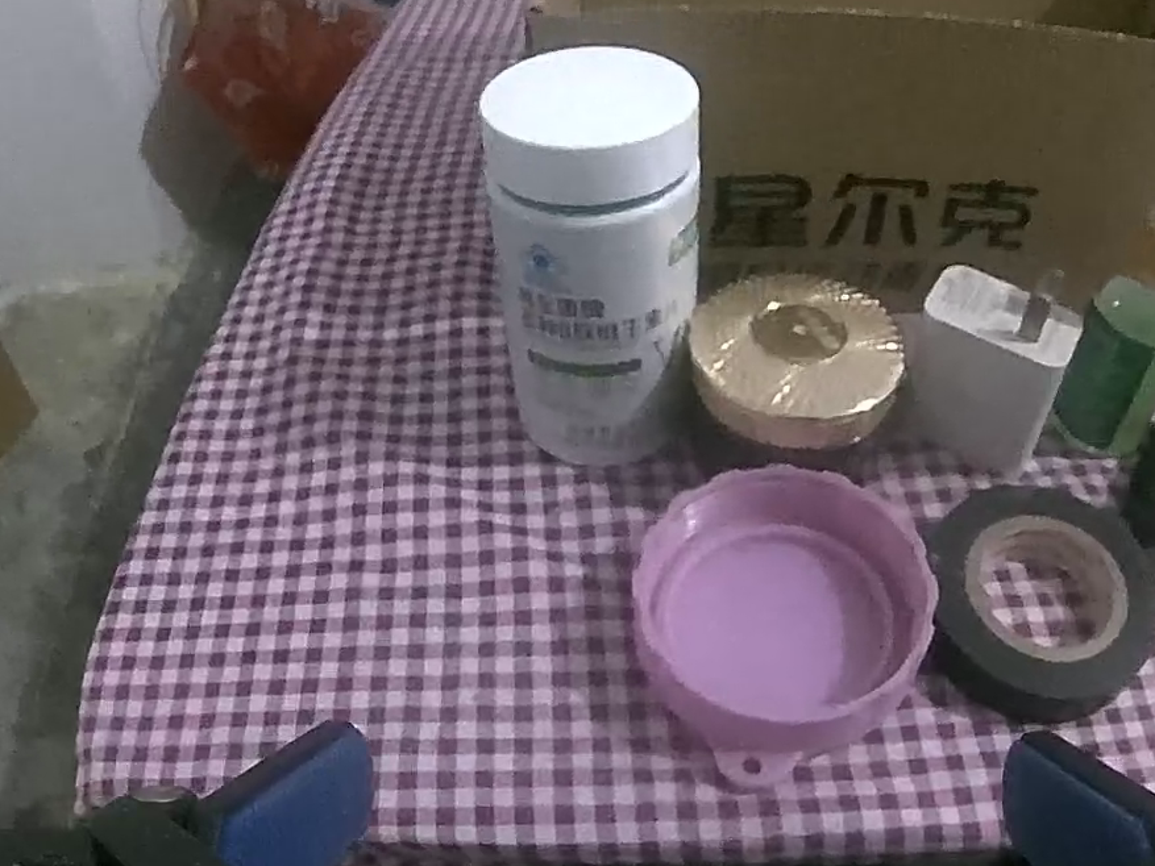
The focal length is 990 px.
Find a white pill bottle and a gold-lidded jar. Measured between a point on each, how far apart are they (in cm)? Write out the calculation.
White pill bottle: pixel (591, 249), depth ≈ 21.7 cm
Gold-lidded jar: pixel (798, 370), depth ≈ 24.5 cm
Difference in the image plane ≈ 5.5 cm
Depth difference = 24.5 - 21.7 = 2.8 cm
Straight-line distance = √(difference in the image plane² + depth difference²) = √(5.5² + 2.8²) = 6.2 cm
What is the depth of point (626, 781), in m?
0.220
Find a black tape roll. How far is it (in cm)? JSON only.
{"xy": [1045, 598], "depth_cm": 25.1}
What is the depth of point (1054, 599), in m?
0.251
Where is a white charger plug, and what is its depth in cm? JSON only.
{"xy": [988, 363], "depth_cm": 25.3}
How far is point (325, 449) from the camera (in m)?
0.277
